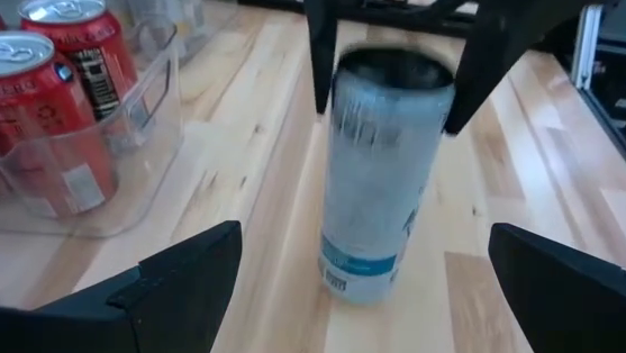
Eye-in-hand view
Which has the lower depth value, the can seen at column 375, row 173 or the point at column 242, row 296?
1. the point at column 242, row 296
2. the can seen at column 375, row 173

2

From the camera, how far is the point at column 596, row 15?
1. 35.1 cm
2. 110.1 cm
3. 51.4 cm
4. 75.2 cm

3

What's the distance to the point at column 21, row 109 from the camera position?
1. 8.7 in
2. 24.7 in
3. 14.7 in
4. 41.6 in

1

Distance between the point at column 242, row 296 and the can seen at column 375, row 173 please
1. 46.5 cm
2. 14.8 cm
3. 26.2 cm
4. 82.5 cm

2

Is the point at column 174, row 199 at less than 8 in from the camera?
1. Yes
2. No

2

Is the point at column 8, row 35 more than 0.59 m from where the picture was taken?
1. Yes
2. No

2

